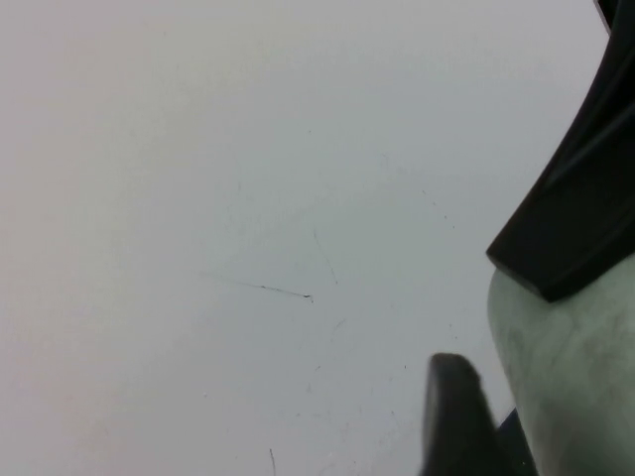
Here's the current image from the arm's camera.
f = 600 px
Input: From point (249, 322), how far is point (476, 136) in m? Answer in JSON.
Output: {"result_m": 0.255}
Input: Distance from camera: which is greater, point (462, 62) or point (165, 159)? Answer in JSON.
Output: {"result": "point (462, 62)"}
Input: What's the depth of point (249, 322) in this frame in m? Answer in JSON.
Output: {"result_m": 0.487}
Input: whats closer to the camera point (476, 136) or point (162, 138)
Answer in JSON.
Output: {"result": "point (162, 138)"}
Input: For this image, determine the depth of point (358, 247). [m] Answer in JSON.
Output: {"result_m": 0.512}
